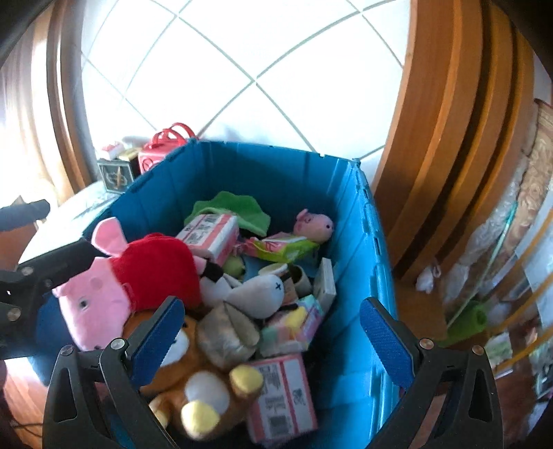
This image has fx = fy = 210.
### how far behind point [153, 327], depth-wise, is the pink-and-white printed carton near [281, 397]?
~121 mm

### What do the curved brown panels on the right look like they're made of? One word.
Wood

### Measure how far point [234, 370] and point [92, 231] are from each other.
~260 mm

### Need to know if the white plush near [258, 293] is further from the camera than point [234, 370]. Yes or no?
yes

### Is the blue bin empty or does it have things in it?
It has things in it, mostly plush toys and boxes.

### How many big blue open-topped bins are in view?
There is one big blue bin.

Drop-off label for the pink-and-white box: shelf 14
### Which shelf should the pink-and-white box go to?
Shelf 14

